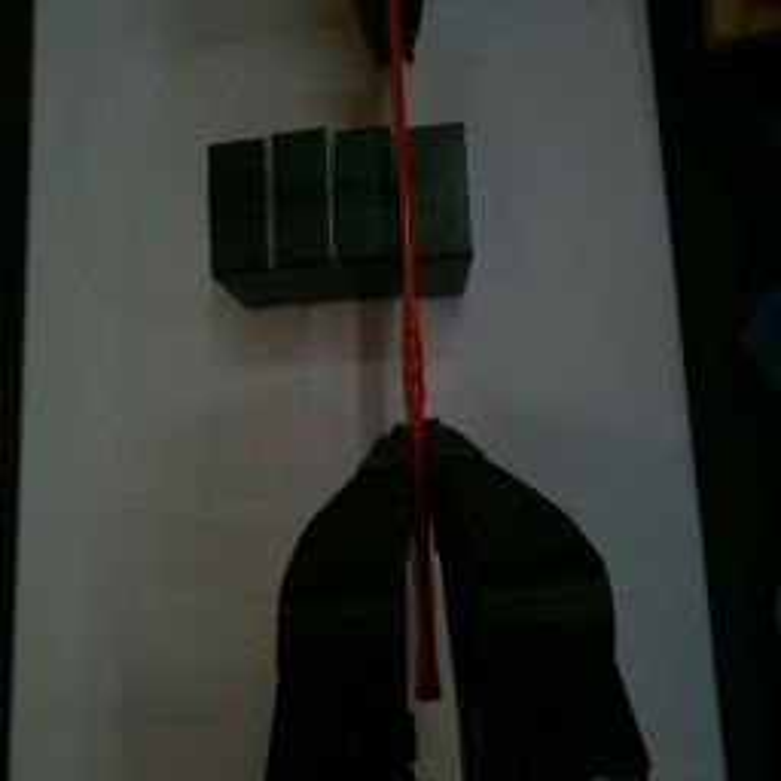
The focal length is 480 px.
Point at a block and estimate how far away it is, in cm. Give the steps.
Location: (236, 169)
Endpoints: (211, 230), (266, 221)
Size in the image = sqrt((266 - 211)^2 + (230 - 221)^2) = 56 px
True size ≈ 1.9 cm
Depth = focal length * true size / size in the image = 480 * 1.9 / 56 = 16.3 cm
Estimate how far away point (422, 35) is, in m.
0.205
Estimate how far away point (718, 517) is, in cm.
17.8
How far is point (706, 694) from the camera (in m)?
0.174
